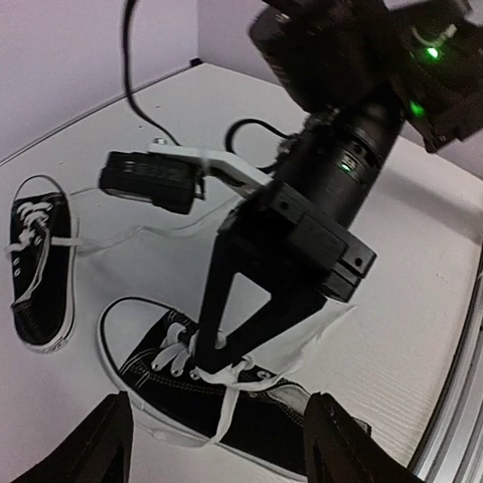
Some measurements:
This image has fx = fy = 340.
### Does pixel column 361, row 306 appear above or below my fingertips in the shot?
above

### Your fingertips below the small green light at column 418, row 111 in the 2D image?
yes

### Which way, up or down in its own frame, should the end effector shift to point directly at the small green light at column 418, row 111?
up

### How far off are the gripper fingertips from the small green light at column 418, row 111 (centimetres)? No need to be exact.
about 19cm

